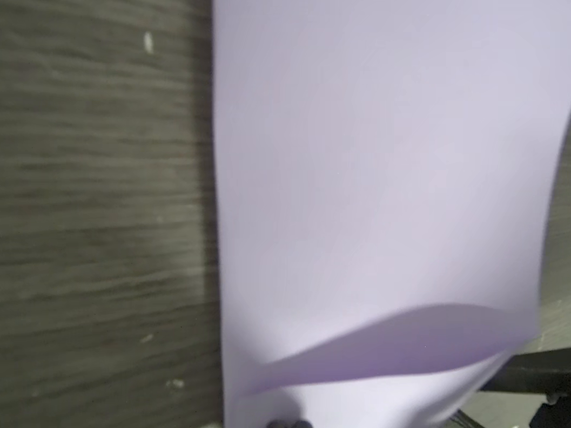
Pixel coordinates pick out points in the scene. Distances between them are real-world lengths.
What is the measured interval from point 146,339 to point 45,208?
0.034 metres

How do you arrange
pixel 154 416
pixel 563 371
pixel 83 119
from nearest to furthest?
pixel 83 119 → pixel 154 416 → pixel 563 371

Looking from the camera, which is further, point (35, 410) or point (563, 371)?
point (563, 371)

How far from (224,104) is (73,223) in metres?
0.036

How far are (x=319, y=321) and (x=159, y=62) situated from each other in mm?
71

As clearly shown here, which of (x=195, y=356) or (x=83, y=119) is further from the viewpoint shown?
(x=195, y=356)

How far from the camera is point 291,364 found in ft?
0.331

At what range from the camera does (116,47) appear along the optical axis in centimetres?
6.4

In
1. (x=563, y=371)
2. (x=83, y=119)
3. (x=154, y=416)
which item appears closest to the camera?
(x=83, y=119)

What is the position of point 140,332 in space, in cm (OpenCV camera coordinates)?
(-3.2, 2.5, 7.9)

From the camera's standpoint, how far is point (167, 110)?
0.231 feet

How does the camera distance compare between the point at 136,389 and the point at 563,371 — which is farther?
the point at 563,371

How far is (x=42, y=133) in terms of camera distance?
6.2 centimetres

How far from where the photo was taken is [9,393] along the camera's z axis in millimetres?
69

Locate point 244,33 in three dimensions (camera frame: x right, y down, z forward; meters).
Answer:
(-0.008, -0.032, 0.071)

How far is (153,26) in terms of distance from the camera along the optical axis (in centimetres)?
6.6

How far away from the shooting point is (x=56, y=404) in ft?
0.241

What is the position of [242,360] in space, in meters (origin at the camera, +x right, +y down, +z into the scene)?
(-0.011, 0.036, 0.094)

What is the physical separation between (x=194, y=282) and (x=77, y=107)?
0.131 ft

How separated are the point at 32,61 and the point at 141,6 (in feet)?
0.065

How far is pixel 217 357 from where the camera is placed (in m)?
0.091

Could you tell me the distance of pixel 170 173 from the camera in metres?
0.074

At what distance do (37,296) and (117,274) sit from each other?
14 mm
